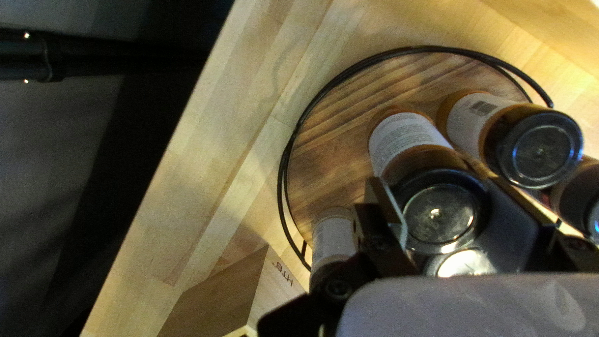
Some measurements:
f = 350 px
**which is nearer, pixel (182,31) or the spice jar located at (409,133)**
the spice jar located at (409,133)

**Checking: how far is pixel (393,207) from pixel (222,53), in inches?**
9.6in

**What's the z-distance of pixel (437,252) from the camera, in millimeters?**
158mm

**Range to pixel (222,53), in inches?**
12.4in

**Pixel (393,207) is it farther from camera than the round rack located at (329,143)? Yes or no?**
no

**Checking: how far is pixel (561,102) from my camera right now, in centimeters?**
31.0cm

